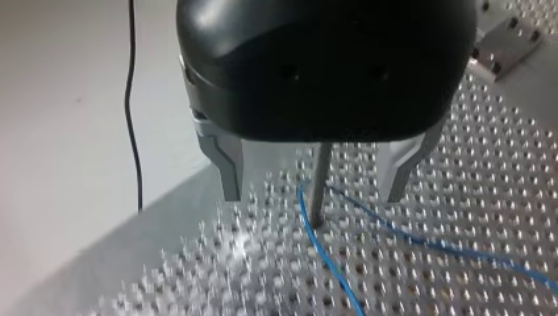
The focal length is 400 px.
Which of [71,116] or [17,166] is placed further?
[71,116]

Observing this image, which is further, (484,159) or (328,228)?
(484,159)

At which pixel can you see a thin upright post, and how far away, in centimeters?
[321, 178], 30.0 centimeters

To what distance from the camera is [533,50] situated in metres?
0.476

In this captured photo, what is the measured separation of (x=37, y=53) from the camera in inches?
19.20

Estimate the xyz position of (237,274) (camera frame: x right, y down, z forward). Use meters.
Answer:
(-0.040, 0.089, 0.344)

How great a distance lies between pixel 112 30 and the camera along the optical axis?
0.510 m

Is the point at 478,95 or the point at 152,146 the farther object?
the point at 478,95

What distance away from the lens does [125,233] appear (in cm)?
36.1

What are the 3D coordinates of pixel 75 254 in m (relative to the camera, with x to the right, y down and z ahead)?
(-0.184, 0.075, 0.356)

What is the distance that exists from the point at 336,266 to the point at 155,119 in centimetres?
24.4

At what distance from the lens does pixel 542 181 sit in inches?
15.33

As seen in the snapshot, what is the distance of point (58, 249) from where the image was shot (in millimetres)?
362

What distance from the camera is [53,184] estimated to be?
39.4 centimetres

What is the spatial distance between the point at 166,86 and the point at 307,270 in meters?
0.263

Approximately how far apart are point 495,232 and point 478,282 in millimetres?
52

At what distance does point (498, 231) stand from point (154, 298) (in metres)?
0.309

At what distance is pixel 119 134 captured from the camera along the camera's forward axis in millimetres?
427
